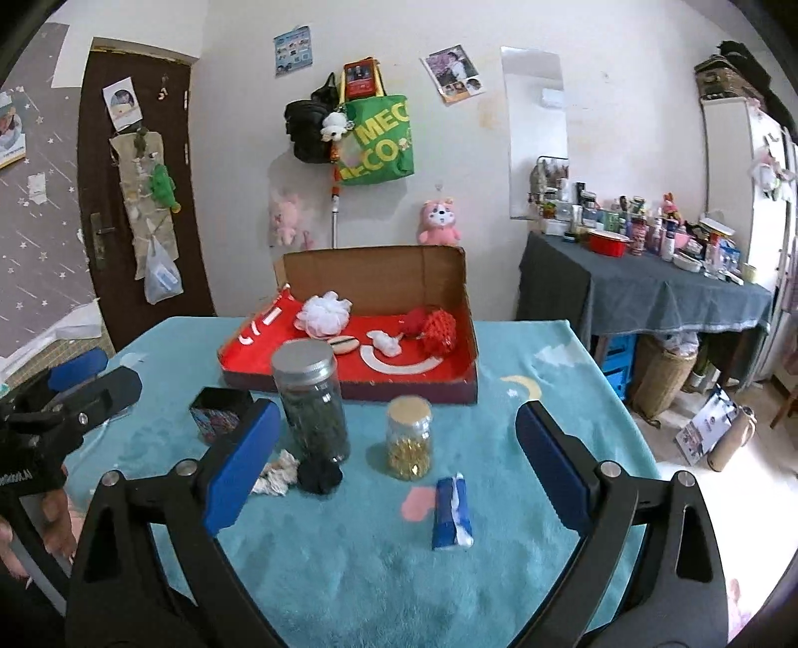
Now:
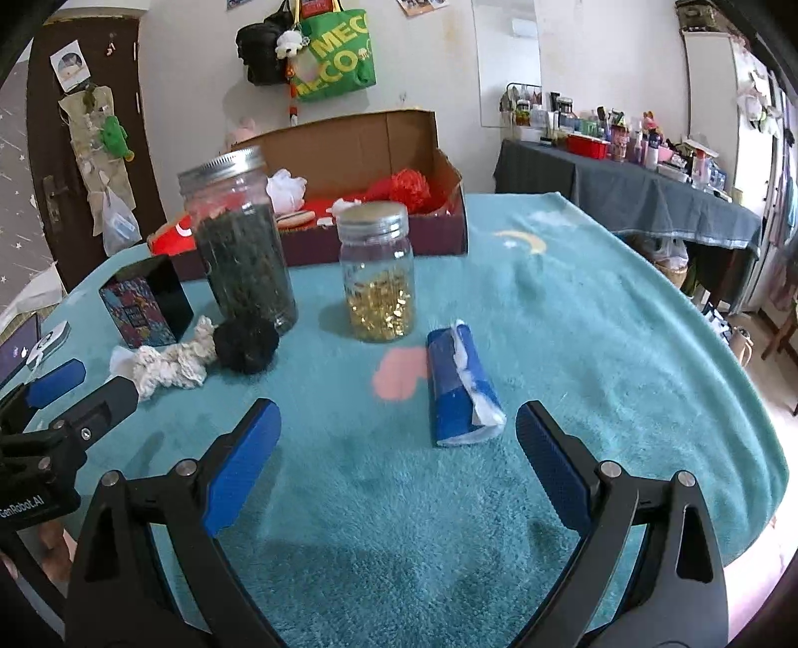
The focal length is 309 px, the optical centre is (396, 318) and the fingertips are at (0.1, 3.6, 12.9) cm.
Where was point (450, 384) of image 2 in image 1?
[446, 518]
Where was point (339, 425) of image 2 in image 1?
[379, 532]
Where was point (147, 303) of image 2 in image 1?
[234, 427]
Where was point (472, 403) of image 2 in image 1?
[456, 532]
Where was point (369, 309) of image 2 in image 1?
[401, 460]
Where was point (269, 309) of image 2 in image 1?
[335, 453]
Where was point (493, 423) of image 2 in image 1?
[465, 544]
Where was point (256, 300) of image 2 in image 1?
[326, 448]
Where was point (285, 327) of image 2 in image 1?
[342, 459]
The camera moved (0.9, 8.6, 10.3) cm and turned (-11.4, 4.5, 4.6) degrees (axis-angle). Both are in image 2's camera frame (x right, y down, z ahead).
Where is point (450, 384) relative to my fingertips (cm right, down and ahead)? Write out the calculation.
Match in image 1: (446, 518)
Lens distortion: too large to triangulate
Depth ≈ 14.4 cm
Right of the camera = (x − centre x) × depth ÷ focal length = (450 − 396) × 14.4 ÷ 309 = 2.5 cm
Down from the camera = (y − centre y) × depth ÷ focal length = (384 − 318) × 14.4 ÷ 309 = 3.1 cm
From the fingertips = (right, down, depth) − fingertips = (2.5, 3.1, 14.4) − (0.1, 3.6, 12.9) = (2.4, -0.5, 1.5) cm
Between the fingers? no
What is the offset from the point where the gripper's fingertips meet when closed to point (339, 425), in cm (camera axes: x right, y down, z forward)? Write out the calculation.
Match in image 1: (379, 532)
Lens distortion: too large to triangulate
Depth ≈ 14.4 cm
Right of the camera ≈ -2.8 cm
Down from the camera ≈ 5.3 cm
From the fingertips = (right, down, depth) − fingertips = (-2.8, 5.3, 14.4) − (0.1, 3.6, 12.9) = (-2.9, 1.7, 1.5) cm
Between the fingers? no
